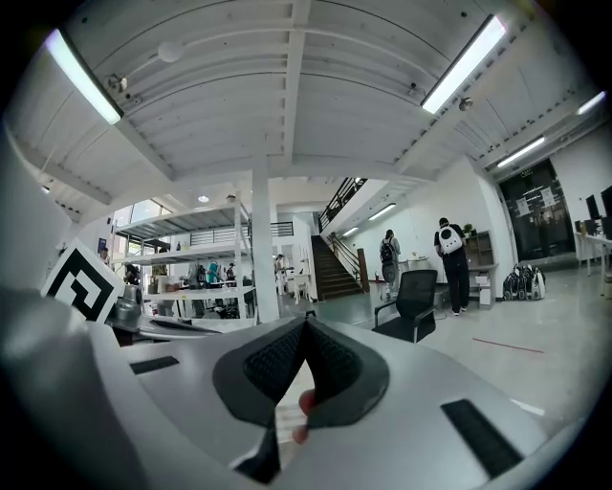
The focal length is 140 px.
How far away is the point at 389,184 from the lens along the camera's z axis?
8.319 feet

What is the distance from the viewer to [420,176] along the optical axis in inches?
92.26

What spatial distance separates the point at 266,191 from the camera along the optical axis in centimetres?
182.5

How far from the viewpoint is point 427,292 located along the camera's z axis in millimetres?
1134

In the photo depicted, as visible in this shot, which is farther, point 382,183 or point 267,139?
point 382,183

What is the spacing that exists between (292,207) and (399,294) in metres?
6.849

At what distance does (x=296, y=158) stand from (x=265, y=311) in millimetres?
2139

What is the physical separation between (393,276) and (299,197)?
5915 millimetres

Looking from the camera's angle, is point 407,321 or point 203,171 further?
point 203,171

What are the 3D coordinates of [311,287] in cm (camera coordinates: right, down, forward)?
(11.0, 104.7, 359.9)

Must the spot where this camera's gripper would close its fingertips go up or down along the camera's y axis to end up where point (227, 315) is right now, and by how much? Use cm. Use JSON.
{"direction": "down", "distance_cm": 86.5}

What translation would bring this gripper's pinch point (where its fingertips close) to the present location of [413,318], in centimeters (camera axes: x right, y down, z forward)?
(112.8, 70.3, 112.4)

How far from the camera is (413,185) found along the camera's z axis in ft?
9.758

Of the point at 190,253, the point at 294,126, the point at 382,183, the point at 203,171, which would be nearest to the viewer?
the point at 190,253

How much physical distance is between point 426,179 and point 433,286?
8.442ft

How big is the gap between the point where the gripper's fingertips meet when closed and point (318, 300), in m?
3.653

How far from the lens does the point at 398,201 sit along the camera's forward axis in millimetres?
3674

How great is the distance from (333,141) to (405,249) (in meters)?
3.387

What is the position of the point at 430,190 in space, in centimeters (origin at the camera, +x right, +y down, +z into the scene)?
(284.0, -127.4, 260.6)

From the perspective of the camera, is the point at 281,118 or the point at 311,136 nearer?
the point at 281,118

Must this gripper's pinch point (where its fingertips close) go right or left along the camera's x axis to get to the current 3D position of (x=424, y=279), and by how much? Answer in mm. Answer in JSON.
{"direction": "right", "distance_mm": 1210}

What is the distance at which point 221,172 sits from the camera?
5.824 ft

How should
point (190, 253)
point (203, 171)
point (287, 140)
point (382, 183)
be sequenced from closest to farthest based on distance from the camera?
1. point (190, 253)
2. point (287, 140)
3. point (203, 171)
4. point (382, 183)

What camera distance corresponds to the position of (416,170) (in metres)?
2.330

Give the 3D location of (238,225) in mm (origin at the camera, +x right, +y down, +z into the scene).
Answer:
(-619, -191, 1233)

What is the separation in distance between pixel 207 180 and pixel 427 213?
445.4cm

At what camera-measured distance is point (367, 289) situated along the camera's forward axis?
367.4 centimetres
